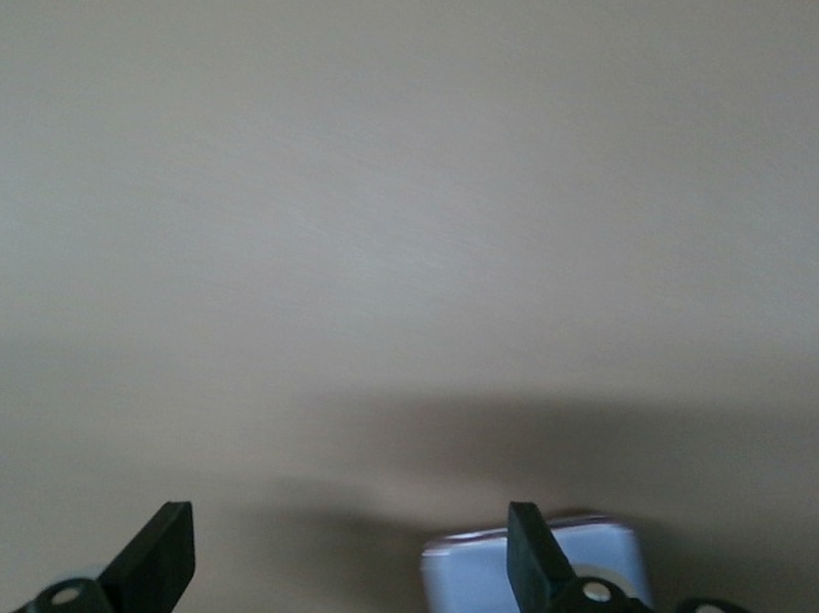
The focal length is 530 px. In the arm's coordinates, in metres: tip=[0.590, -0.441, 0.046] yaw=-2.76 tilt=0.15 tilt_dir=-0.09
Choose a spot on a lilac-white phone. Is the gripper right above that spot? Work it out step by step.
Lilac-white phone: pixel (475, 587)
Going straight down, the gripper lands at: (377, 462)
Gap right in the image ≈ 0.039 m
Gap up in the image ≈ -0.046 m
Image right, in the arm's axes = (cos(yaw), sin(yaw)) = (cos(-2.76), sin(-2.76)) = (-0.928, -0.372)
Image up, in the arm's axes = (-sin(yaw), cos(yaw)) = (0.372, -0.928)
Move = gap right × image right + gap up × image up = 0.039 × (-0.928, -0.372) + (-0.046) × (0.372, -0.928) = (-0.053, 0.028) m
Goal = tip + move = (0.590, -0.441) + (-0.053, 0.028) = (0.537, -0.413) m
Length of the move = √((-0.053)² + 0.028²) = 0.060 m
Lined up (within 0.02 m)? 0.060 ≥ 0.02, so no
